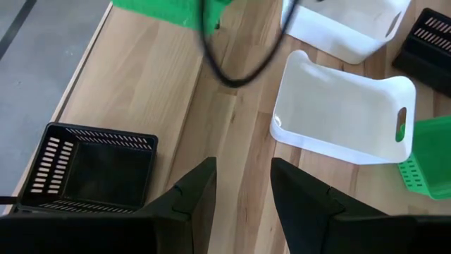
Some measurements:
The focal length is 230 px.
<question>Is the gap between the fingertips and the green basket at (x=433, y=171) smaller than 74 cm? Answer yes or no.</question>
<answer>Yes</answer>
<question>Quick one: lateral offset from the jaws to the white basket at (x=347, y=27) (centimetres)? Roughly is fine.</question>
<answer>Right by 19 cm</answer>
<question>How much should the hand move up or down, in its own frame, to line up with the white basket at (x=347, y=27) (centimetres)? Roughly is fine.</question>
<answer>Up by 9 cm</answer>
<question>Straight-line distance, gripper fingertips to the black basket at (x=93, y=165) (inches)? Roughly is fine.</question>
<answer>About 13 in</answer>
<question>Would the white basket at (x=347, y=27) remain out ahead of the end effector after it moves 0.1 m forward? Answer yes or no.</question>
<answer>Yes</answer>
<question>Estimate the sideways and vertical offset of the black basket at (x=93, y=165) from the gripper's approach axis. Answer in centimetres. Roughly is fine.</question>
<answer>Left by 22 cm / down by 12 cm</answer>
